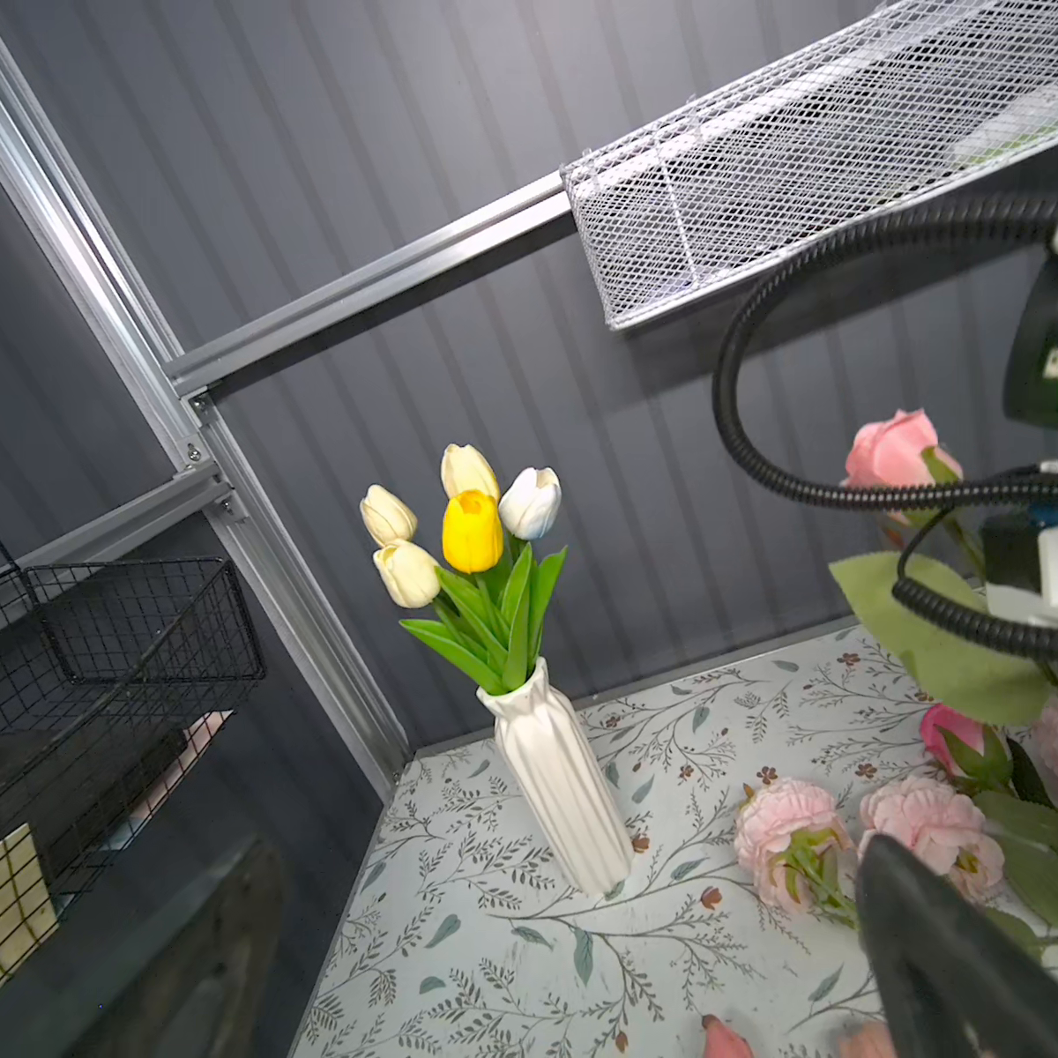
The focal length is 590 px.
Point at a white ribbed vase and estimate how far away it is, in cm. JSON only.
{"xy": [541, 736], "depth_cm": 41.0}
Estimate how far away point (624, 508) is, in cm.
61.3
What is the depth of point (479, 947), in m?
0.46
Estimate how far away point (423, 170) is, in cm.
50.9
